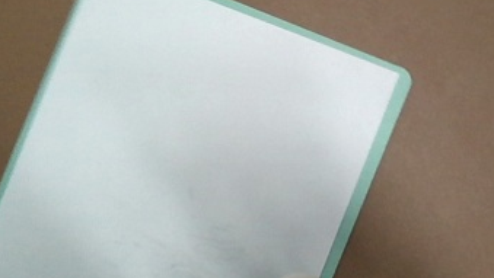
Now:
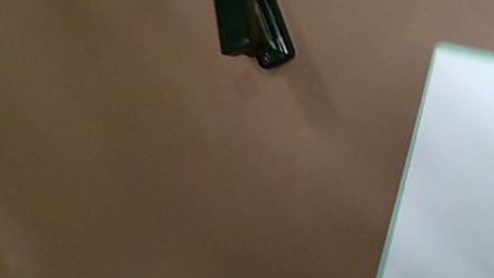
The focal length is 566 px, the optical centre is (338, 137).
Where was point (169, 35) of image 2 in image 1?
out of view
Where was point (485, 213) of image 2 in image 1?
[131, 194]
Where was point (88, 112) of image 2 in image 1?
out of view
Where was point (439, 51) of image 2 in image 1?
out of view
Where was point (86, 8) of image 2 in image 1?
out of view
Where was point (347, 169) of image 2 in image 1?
out of view
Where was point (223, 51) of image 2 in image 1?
out of view
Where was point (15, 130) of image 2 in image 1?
out of view
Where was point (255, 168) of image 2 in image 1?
out of view
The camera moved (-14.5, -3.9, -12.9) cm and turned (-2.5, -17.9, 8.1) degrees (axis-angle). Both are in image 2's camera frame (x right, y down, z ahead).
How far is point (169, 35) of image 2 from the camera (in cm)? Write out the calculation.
In image 1: out of view, so can't triangulate
Depth ≈ 62.1 cm
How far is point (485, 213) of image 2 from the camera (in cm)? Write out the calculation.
In image 1: (131, 194)
Lens distortion: small
Corrected for the turn = (131, 194) rotated by (2.5, 17.9, -8.1) degrees = (324, 181)
Parallax in x = 324 - 485 = -161 px
Pixels from centre = 324 - 338 = -14 px
Depth = (focal length * move right - pixels from centre * move ahead) / parallax = (566 * (-14.5) - (-14) * (-12.9)) / (-161) = (-8207 - 180.6) / (-161) = -8387.6 / (-161) = 52.1 cm
